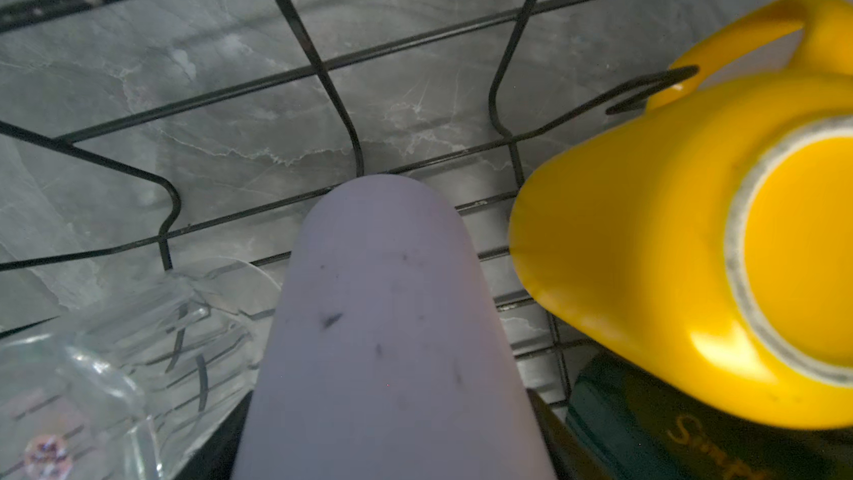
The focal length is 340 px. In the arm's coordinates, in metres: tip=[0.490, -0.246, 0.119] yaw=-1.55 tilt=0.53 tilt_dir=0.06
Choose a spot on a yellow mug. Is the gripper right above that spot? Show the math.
Yellow mug: pixel (706, 234)
Where the gripper would land: (396, 322)
Offset right in the image ≈ 0.067 m
Offset up in the image ≈ 0.046 m
Image right, in the arm's axes = (cos(yaw), sin(yaw)) = (cos(-1.55), sin(-1.55)) = (0.021, -1.000)
Image up, in the arm's axes = (-sin(yaw), cos(yaw)) = (1.000, 0.021)
Move = offset right · image right + offset up · image up = 0.067 · (0.021, -1.000) + 0.046 · (1.000, 0.021) = (0.047, -0.066) m
Goal = tip + move = (0.490, -0.246) + (0.047, -0.066) = (0.537, -0.312) m
Length of the move = √(0.047² + (-0.066)²) = 0.081 m
Lined up (within 0.02 m)? 0.081 ≥ 0.02, so no
